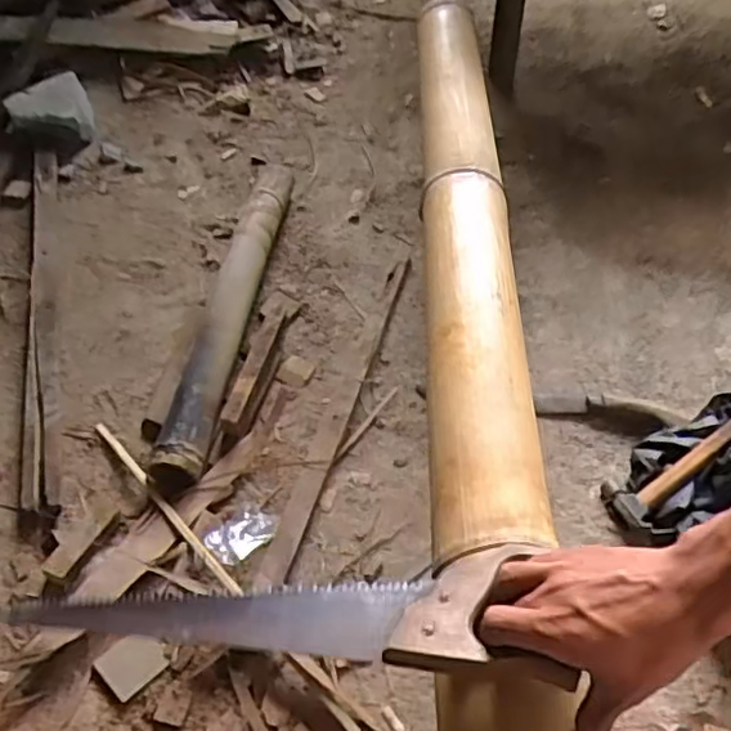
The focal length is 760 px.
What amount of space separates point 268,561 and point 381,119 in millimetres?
843

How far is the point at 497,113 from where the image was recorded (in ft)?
4.450

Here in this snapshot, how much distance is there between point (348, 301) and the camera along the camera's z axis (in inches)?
44.38

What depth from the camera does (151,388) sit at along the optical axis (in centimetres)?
98.4

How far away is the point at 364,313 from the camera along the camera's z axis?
3.633ft

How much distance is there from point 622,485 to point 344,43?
1035 mm

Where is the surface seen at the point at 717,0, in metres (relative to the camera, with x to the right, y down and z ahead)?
(0.868, -0.899, 1.866)

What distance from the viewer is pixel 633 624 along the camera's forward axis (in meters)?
0.416

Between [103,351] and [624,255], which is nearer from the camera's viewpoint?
[103,351]

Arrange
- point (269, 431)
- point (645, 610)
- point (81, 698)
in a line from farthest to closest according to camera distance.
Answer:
point (269, 431) → point (81, 698) → point (645, 610)

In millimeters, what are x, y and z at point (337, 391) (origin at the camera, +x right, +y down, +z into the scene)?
(-37, 36, 1021)

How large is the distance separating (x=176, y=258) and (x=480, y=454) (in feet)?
2.272

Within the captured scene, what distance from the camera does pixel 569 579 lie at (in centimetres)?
44.5

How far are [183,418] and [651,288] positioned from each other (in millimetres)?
741

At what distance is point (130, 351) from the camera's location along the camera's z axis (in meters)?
1.024

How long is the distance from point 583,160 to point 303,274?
586 mm

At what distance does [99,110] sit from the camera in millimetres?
1304

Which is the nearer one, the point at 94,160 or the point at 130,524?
the point at 130,524

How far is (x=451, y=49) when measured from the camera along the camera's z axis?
1.055 m

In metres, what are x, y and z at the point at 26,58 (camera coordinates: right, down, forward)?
(-0.589, -0.533, 1.314)

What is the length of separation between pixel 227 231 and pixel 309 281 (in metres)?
0.162

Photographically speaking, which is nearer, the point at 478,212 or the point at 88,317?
the point at 478,212

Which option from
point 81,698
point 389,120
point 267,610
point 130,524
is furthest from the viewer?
point 389,120
